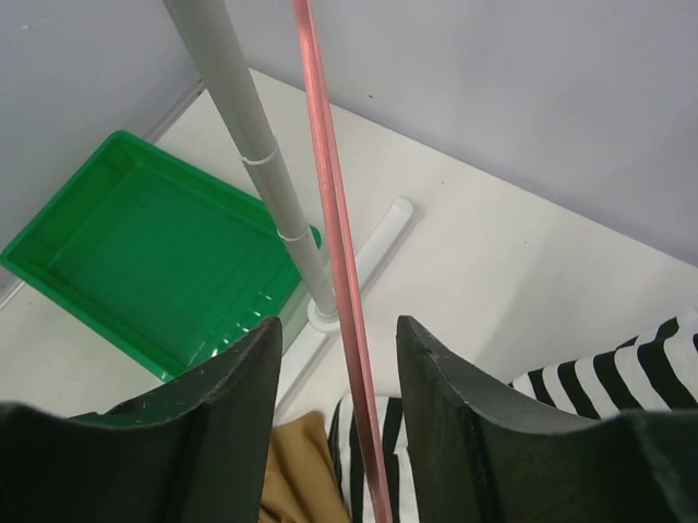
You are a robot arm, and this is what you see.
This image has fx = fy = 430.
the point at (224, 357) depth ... 0.102m
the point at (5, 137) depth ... 0.573m
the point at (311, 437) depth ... 0.484m
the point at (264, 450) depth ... 0.116m
